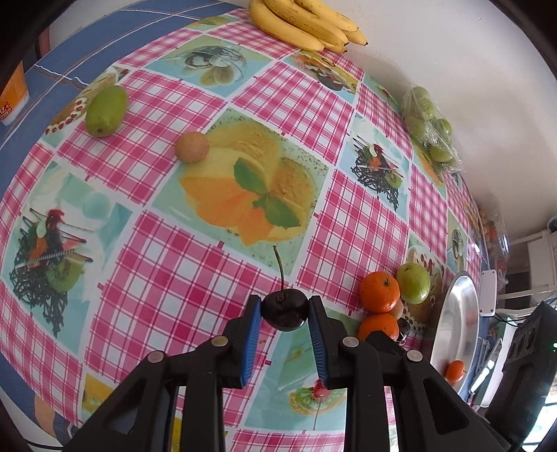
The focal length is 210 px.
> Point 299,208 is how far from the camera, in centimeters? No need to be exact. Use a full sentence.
Looking through the camera, point 299,208 is about 18cm away.
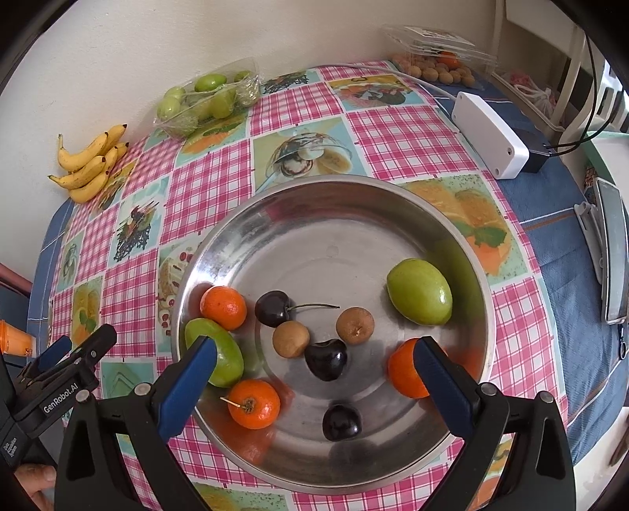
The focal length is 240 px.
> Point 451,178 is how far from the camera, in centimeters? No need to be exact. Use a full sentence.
Looking through the camera, point 451,178 is about 21cm away.
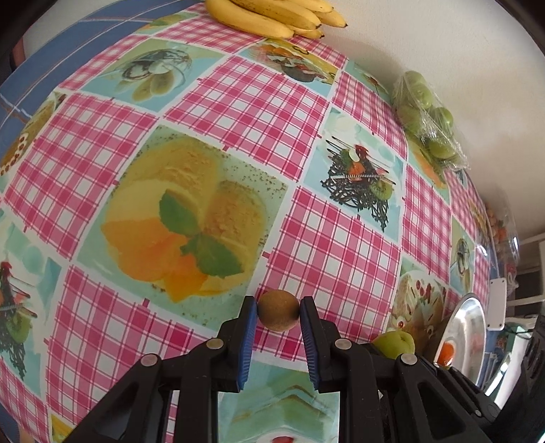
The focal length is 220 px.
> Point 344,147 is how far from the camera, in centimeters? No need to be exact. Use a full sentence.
Looking through the camera, point 344,147 is about 21cm away.
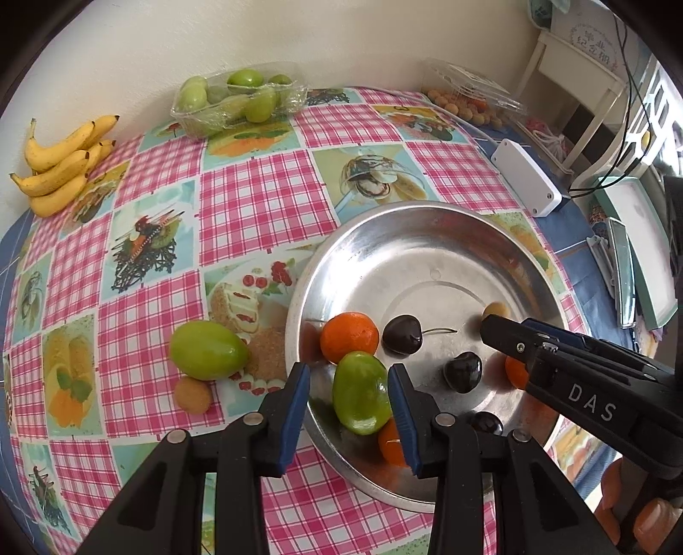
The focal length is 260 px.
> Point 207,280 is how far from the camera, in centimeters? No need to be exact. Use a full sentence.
Looking through the camera, point 207,280 is about 19cm away.
